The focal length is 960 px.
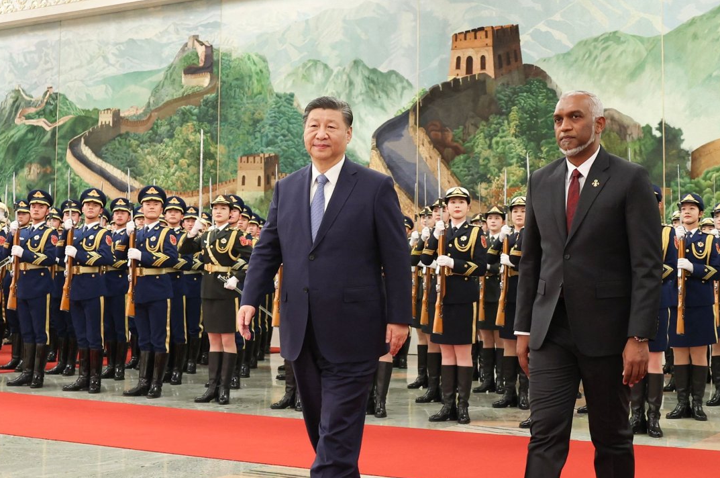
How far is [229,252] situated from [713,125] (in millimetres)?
7613

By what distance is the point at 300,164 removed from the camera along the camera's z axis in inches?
637

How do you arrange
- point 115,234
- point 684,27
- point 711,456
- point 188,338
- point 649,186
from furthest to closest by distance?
point 684,27
point 188,338
point 115,234
point 711,456
point 649,186

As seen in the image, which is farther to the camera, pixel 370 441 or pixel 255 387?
pixel 255 387

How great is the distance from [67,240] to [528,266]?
6.93 m

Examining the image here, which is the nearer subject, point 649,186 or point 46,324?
point 649,186

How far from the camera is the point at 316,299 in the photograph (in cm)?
371

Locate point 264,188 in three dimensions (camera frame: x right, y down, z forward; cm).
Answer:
(-163, -86, 1642)

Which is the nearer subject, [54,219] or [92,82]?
[54,219]

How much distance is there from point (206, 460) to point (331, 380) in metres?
2.19

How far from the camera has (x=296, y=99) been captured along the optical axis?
16239 mm

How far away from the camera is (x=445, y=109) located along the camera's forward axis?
1488 cm

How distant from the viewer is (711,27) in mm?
13191

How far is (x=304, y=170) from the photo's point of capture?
156 inches

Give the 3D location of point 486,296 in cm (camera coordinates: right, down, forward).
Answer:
(115, 52, 870)

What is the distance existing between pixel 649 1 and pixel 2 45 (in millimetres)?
12481

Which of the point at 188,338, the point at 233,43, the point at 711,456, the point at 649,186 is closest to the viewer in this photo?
the point at 649,186

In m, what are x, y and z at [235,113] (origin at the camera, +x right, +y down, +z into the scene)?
(-2.17, -2.17, 16.76)

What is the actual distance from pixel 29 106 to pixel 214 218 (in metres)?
11.5

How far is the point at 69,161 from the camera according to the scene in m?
18.4

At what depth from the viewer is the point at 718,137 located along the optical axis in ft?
42.8

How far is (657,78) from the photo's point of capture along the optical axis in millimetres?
13474

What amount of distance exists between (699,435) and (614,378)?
12.9 feet
